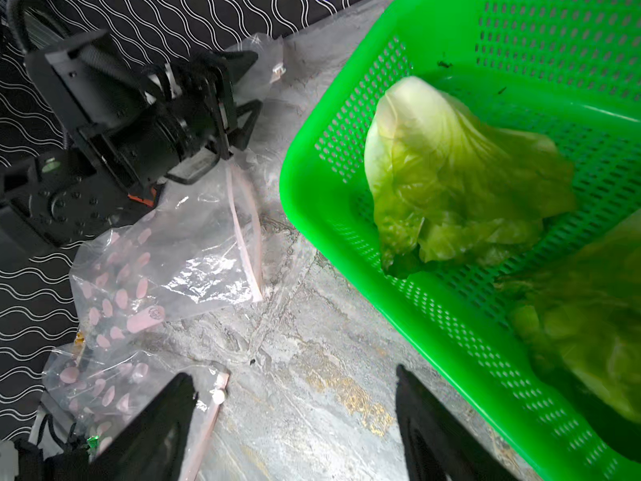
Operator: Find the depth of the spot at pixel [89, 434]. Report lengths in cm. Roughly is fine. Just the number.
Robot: 44
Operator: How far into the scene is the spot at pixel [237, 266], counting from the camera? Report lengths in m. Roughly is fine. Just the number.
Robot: 0.34
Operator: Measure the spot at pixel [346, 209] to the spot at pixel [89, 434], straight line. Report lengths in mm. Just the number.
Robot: 567
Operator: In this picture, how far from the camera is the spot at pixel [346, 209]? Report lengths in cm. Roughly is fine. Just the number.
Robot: 33
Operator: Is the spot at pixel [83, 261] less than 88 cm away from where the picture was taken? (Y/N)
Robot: Y.
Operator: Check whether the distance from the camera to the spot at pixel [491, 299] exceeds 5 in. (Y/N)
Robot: Y.
